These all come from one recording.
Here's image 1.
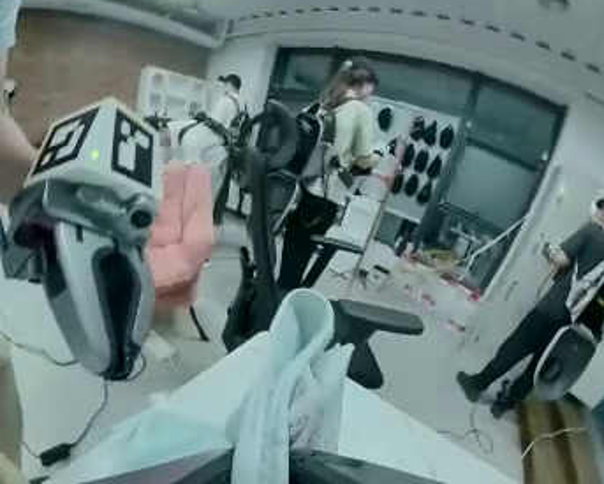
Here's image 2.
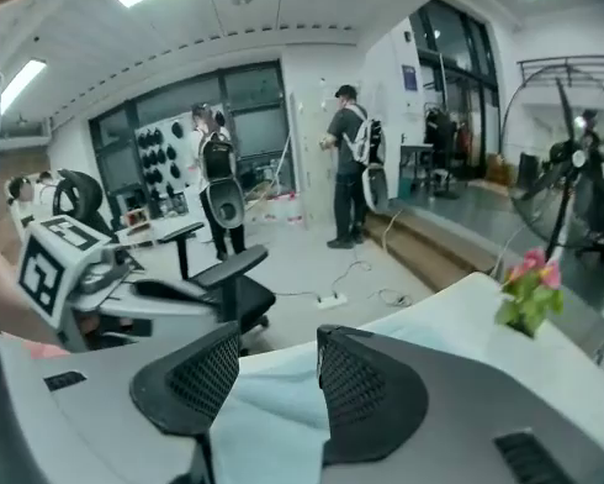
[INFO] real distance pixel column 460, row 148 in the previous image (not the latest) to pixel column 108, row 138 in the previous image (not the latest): 3.28m
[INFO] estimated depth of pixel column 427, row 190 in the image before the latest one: 2.96m
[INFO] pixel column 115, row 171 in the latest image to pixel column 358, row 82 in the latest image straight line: 4.15m
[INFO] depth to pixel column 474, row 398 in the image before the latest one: 1.53m
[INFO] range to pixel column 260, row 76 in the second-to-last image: 3.65m
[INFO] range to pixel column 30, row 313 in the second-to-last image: 1.06m
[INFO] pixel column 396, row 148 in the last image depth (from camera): 2.33m
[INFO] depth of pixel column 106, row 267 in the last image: 0.12m
